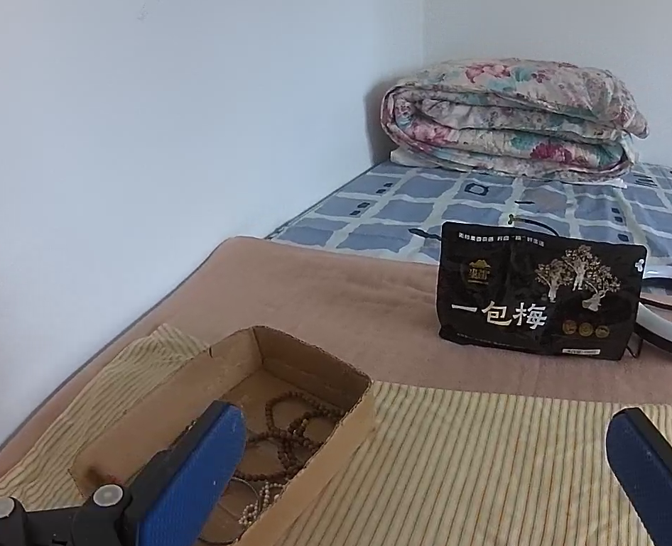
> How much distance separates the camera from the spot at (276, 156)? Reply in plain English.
I'd say 35.3 in.
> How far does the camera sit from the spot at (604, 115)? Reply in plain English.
It's roughly 35.7 in from the lens.
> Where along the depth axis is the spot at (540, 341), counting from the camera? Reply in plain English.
Depth: 18.3 in.
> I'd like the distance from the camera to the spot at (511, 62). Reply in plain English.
Maybe 41.6 in.
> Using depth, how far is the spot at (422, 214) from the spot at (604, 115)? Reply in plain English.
About 22.1 in apart.
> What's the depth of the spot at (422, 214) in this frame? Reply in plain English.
The depth is 35.7 in.
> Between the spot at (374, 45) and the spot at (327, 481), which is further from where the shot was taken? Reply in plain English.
My answer is the spot at (374, 45).
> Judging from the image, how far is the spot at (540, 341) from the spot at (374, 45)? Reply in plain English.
Somewhere around 41.1 in.
